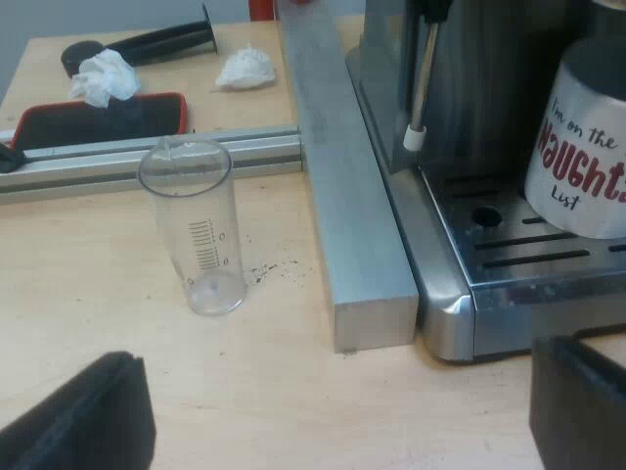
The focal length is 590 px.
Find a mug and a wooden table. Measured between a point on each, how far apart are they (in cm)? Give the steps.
Mug: at (582, 166), depth ≈ 33.4 cm
Wooden table: at (88, 294), depth ≈ 41.2 cm
Difference across the image ≈ 31.6 cm
Depth difference = 41.2 - 33.4 = 7.8 cm
Distance = sqrt(difference across the image^2 + depth difference^2) = sqrt(31.6^2 + 7.8^2) = 32.5 cm
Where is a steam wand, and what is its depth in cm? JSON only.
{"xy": [419, 88], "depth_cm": 36.5}
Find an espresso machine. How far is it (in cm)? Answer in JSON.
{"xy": [460, 117], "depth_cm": 39.1}
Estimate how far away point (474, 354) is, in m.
0.358
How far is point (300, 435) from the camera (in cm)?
33.9
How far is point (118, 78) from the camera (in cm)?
53.8
